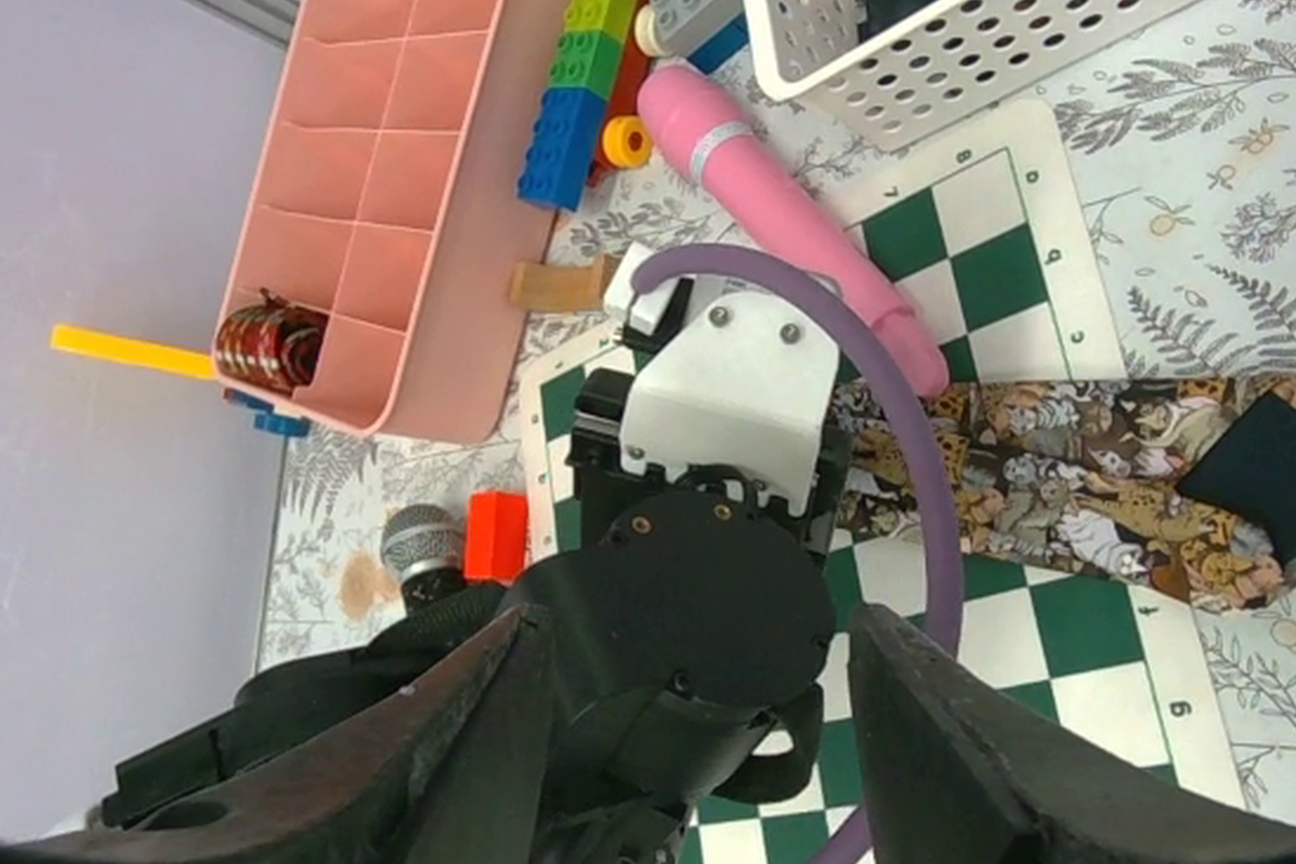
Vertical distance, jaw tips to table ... 28.1 cm.
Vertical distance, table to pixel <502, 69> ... 7.3 cm.
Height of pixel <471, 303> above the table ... 4.9 cm.
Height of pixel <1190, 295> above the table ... 0.0 cm.
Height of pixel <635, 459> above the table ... 17.0 cm.
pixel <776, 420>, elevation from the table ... 17.4 cm.
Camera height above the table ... 39.7 cm.
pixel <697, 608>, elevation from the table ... 22.6 cm.
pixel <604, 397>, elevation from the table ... 17.2 cm.
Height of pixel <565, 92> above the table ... 4.9 cm.
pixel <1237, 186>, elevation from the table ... 0.0 cm.
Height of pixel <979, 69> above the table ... 3.2 cm.
